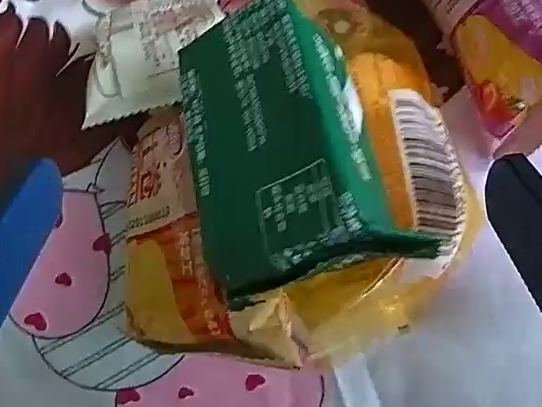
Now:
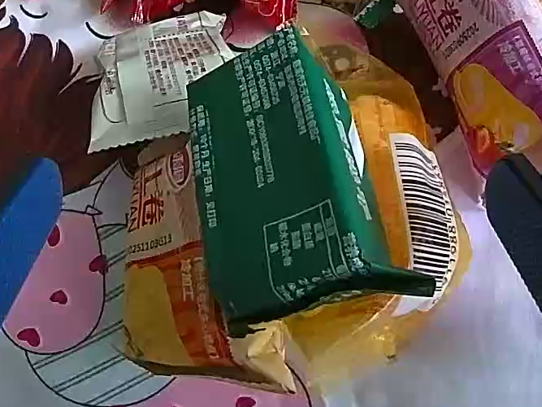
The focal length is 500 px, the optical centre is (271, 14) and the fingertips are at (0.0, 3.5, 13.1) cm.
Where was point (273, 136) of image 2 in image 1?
[263, 96]
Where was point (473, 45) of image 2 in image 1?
out of view
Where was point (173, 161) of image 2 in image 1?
[169, 132]
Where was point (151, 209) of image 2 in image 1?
[149, 182]
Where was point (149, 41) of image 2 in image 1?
[143, 13]
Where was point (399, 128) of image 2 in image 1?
[399, 84]
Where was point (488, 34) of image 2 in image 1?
out of view
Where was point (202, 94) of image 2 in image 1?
[193, 59]
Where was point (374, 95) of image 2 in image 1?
[372, 53]
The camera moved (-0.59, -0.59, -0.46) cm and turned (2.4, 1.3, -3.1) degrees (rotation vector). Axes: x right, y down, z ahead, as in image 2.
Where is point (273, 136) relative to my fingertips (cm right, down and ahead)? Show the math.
In image 1: (263, 96)
Lens distortion: small
Corrected for the turn = (263, 96) rotated by (-2.4, -1.3, 3.1) degrees = (247, 117)
Shift in x = 247 - 273 = -26 px
Pixels from centre = 247 - 271 = -24 px
Depth = (focal length * move right - pixels from centre * move ahead) / shift = (500 * (-0.59) - (-24) * (-0.46)) / (-26) = (-295 - 11.04) / (-26) = -306.04 / (-26) = 11.8 cm
Right of the camera = (x - centre x) * depth / focal length = (273 - 271) * 11.8 / 500 = 0.0 cm
Down from the camera = (y - centre y) * depth / focal length = (136 - 14) * 11.8 / 500 = 2.9 cm
From the fingertips = (right, down, depth) - fingertips = (0.0, 2.9, 11.8) - (0.0, 3.5, 13.1) = (0.0, -0.6, -1.3) cm
Between the fingers? yes
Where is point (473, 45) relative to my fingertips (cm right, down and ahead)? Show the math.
In image 1: out of view, so can't triangulate
Depth by eye: about 16.3 cm
Right of the camera: about 7.0 cm
Down from the camera: about 1.1 cm
From the fingertips = (right, down, depth) - fingertips = (7.0, 1.1, 16.3) - (0.0, 3.5, 13.1) = (7.0, -2.4, 3.2) cm
Between the fingers? no
